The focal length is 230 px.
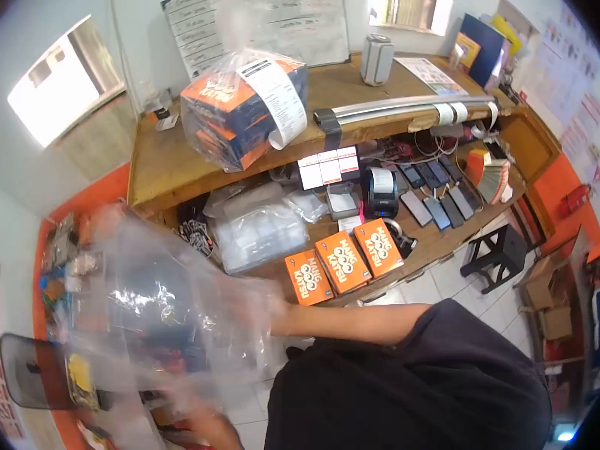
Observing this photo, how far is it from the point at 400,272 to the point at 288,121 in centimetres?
62.9

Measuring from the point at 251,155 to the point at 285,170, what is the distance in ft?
1.206

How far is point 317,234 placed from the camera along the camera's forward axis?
2.797 feet

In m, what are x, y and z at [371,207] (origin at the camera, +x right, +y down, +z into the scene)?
(0.268, -0.067, 0.832)

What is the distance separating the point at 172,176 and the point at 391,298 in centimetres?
160.2

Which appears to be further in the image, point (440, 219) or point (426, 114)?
point (440, 219)

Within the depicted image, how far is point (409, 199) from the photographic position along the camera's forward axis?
893mm

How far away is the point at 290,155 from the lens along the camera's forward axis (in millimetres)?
552

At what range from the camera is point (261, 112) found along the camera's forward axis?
39.8cm

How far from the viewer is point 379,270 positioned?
0.668 m

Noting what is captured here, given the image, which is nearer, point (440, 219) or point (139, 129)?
point (139, 129)

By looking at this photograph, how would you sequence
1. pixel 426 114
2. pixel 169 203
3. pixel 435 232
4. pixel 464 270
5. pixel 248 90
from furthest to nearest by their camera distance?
pixel 464 270 > pixel 435 232 > pixel 426 114 > pixel 169 203 > pixel 248 90

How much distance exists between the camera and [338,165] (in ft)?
2.803

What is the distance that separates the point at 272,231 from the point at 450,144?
0.987 meters

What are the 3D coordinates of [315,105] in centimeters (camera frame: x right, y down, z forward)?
(4.7, -33.8, 59.1)

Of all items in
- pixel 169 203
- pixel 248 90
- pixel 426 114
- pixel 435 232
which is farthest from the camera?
pixel 435 232

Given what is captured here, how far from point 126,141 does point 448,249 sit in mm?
1416

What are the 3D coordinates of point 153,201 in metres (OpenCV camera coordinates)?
(-0.355, -0.057, 0.477)

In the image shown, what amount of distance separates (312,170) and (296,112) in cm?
43.7

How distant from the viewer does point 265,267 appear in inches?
31.53

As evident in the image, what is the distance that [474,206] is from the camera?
873mm

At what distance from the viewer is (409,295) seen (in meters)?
1.521

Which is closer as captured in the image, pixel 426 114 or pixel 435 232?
pixel 426 114
